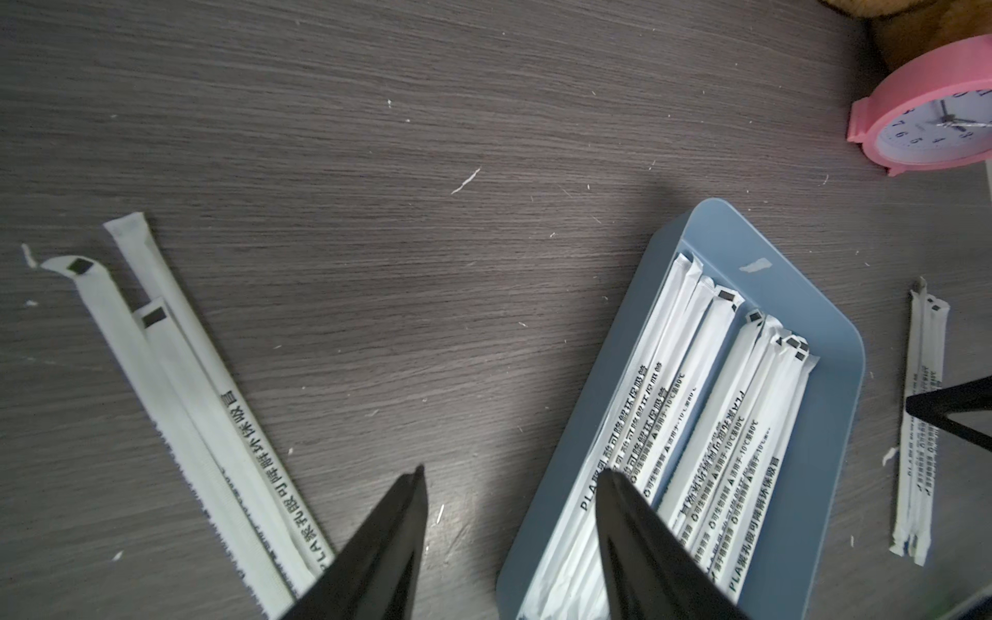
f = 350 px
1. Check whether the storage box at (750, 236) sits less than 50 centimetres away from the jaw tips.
Yes
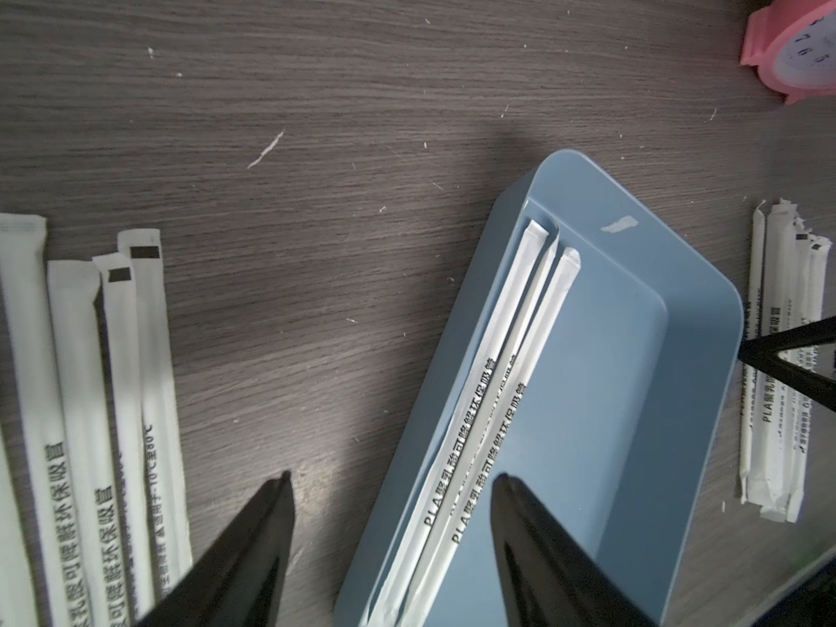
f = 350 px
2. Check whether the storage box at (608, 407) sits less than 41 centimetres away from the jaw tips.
Yes
